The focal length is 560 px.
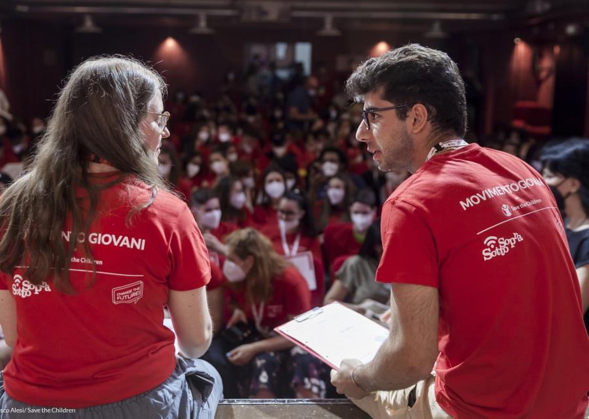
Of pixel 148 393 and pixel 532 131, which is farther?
pixel 532 131

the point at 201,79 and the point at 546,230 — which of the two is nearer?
the point at 546,230

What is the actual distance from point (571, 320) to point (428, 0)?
36.9 ft

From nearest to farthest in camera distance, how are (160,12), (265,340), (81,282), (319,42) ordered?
(81,282), (265,340), (160,12), (319,42)

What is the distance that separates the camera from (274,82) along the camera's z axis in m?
15.8

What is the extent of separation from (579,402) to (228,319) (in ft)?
8.75

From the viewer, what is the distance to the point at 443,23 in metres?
13.3

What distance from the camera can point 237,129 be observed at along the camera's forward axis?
35.4 ft

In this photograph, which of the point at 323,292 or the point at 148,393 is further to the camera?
the point at 323,292

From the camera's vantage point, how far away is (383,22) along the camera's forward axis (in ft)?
45.0

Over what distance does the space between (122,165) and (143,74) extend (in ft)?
0.82

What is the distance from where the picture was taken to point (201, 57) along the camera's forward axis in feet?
51.6

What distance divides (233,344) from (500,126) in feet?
35.7

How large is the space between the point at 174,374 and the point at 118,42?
15.1 m

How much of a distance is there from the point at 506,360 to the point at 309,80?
14443mm

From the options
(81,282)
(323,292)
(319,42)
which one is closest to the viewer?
(81,282)

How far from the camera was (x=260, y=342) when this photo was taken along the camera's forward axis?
3520 mm

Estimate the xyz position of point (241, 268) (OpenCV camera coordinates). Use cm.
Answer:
(-35, 39, 364)

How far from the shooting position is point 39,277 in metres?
1.26

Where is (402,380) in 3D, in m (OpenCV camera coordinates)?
(0.27, 0.42, 1.37)

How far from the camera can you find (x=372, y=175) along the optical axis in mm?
6836

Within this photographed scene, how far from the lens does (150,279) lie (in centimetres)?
129

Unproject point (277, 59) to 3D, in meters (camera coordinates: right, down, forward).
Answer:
(-0.47, -4.22, 15.73)
